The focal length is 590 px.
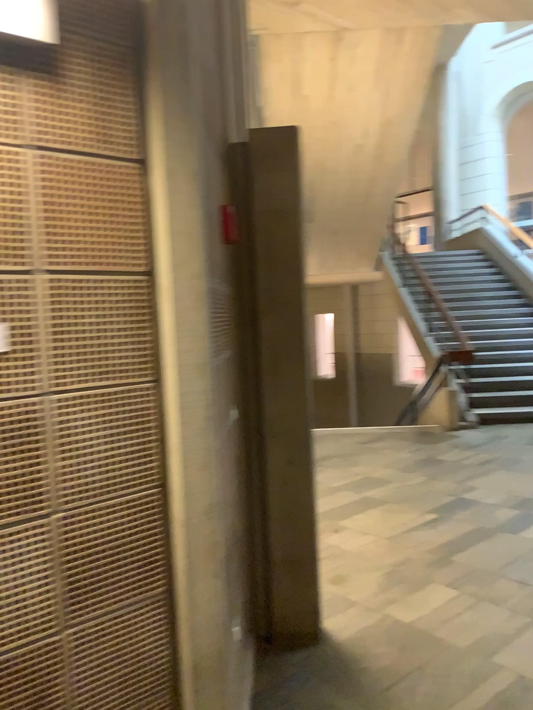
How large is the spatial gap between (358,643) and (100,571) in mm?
1693

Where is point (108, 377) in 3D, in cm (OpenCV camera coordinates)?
(-36, 5, 132)

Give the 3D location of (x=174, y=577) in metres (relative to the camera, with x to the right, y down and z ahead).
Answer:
(-0.23, 0.55, 1.43)

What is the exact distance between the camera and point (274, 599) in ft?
8.62

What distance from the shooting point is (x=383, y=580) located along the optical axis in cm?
319

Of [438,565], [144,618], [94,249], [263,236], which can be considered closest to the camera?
[94,249]

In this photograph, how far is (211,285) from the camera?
2.22 m

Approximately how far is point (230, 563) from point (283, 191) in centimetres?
150

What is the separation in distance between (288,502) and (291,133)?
162cm

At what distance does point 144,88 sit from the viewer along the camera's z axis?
54.1 inches

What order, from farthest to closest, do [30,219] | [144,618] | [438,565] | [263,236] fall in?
1. [438,565]
2. [263,236]
3. [144,618]
4. [30,219]

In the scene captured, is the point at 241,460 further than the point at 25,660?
Yes

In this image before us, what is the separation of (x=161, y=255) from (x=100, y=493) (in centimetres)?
56

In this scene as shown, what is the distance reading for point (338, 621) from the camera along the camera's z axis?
278 cm

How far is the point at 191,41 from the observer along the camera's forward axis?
6.10 feet

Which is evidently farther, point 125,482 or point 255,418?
point 255,418

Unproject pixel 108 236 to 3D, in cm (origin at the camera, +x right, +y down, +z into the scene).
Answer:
(-36, -26, 132)

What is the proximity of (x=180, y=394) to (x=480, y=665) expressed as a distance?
1.87 metres

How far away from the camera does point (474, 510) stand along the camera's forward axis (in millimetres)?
4191

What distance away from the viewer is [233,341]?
2594mm

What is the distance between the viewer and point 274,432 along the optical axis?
2580 mm

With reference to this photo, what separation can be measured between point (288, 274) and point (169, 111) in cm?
122

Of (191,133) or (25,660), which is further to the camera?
(191,133)
